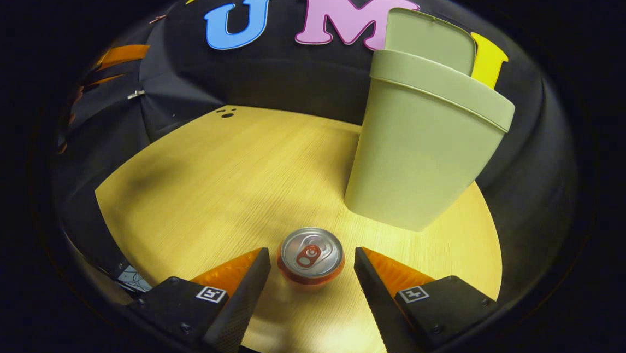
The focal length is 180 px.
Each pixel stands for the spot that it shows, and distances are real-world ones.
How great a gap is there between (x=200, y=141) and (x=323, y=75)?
0.47 meters

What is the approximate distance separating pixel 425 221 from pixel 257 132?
526mm

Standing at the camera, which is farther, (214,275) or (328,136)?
(328,136)

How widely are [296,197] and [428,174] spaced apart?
0.736ft

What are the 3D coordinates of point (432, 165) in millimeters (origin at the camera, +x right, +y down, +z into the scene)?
(153, -16, 186)

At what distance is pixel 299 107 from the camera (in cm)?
64.1

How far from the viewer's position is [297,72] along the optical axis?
1.624 feet

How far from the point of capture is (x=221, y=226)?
248 millimetres

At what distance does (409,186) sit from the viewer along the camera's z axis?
222 mm

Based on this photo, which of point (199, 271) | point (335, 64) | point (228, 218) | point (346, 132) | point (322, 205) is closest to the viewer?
point (199, 271)

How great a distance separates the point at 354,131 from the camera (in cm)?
57.2

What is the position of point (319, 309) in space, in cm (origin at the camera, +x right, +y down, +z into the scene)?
(0.9, 18.8, 15.7)

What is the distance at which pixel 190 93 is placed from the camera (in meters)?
0.61

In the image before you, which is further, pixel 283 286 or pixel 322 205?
pixel 322 205

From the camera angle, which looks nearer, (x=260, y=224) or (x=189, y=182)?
(x=260, y=224)

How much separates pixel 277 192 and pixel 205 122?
54.7 centimetres

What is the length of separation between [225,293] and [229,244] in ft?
0.60

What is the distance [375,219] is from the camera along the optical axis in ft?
0.92

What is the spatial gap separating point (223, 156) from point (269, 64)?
1.326 feet

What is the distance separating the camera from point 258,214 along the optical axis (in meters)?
0.28

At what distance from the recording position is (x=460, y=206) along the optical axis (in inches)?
12.41

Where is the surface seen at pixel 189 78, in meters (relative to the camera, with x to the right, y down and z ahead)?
(-0.601, -0.545, 0.554)

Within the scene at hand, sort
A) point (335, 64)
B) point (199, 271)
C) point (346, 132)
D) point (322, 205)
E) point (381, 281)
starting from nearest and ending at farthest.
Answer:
point (381, 281)
point (199, 271)
point (322, 205)
point (335, 64)
point (346, 132)
